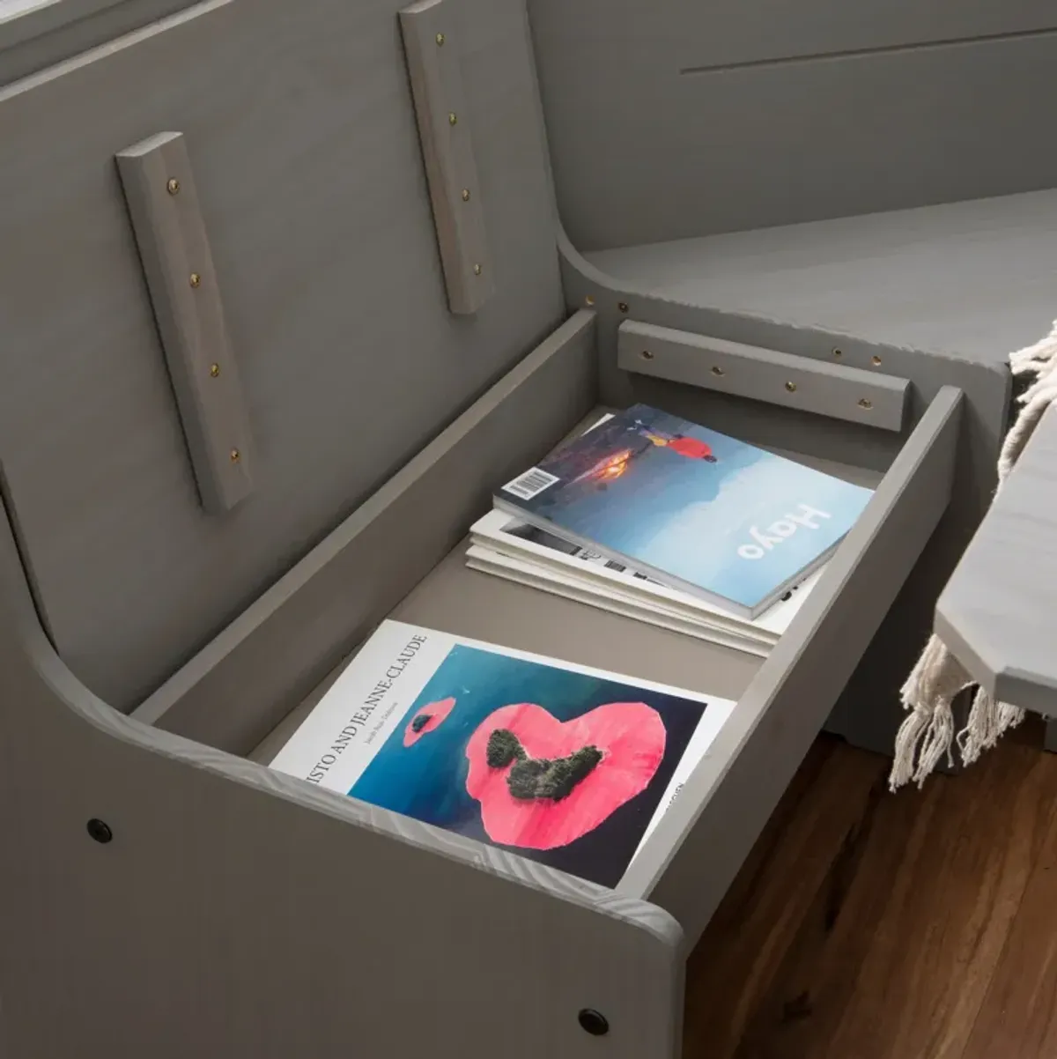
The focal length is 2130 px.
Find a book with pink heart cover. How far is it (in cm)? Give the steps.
Position in the image: (506, 748)
Edge pixels: (309, 716), (687, 773)
Size in the image = sqrt((687 - 309)**2 + (773 - 716)**2) = 382 px
Real size ~ 25.0 cm
Depth = focal length * real size / size in the image = 2130 * 25.0 / 382 = 139.4 cm
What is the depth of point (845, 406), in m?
1.656
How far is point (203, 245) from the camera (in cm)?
132.6
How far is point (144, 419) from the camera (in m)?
1.332
